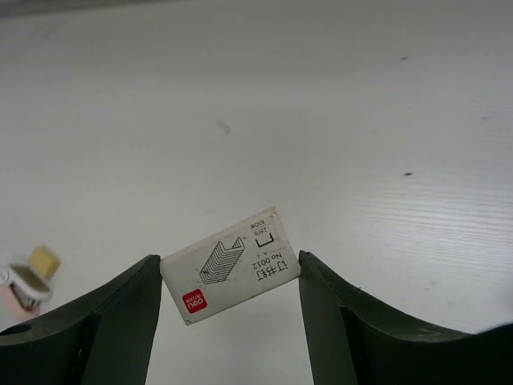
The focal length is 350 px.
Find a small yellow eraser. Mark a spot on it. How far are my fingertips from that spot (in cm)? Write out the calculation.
Where the fingertips would meet: pixel (231, 261), depth ≈ 14.9 cm
Small yellow eraser: pixel (44, 262), depth ≈ 39.1 cm
Forward = object depth − fingertip depth = 39.1 − 14.9 = 24.2 cm
Right of the fingertips ≈ -21.8 cm
Down from the fingertips ≈ 3.3 cm
Distance = √(forward² + right² + down²) = √(24.2² + (-21.8)² + 3.3²) = 32.7 cm
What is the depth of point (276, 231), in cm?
14.0
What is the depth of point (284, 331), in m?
0.306
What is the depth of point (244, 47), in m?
0.384
